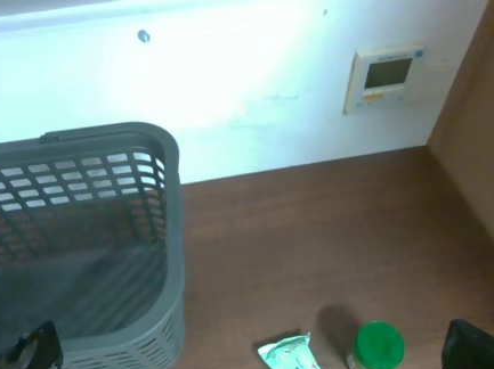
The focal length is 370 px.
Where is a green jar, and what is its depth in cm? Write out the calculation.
Position in the image: (375, 357)
Endpoints: (355, 342), (398, 362)
Size in pixels = √((398 − 355)² + (362 − 342)²) = 47 px
Physical size ≈ 6.1 cm
Depth = focal length × physical size ÷ size in pixels = 370 × 6.1 ÷ 47 = 48.0 cm
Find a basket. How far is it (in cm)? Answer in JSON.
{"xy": [38, 223], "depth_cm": 60.1}
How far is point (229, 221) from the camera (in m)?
0.741
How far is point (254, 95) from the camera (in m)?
0.659
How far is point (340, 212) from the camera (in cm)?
74.9
